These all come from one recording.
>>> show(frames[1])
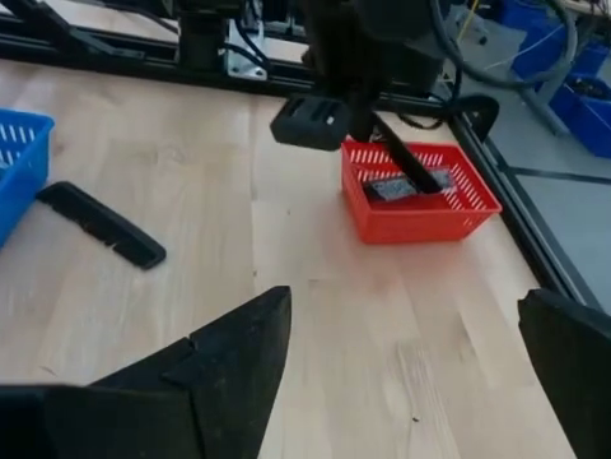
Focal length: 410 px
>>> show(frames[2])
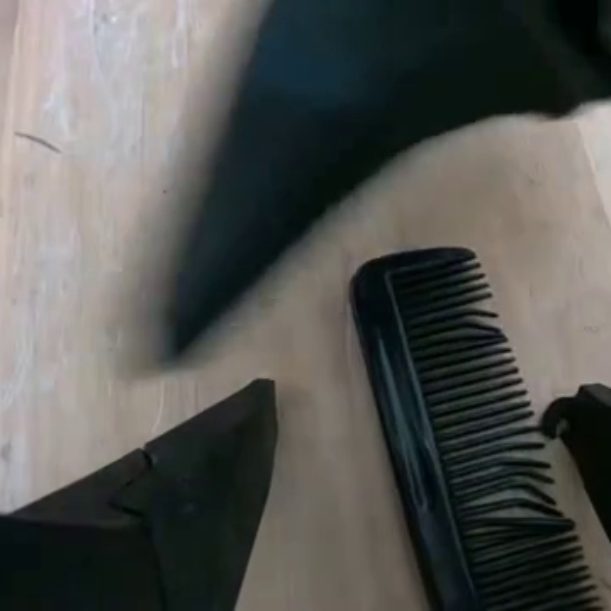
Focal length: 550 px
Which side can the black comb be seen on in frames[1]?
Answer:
left
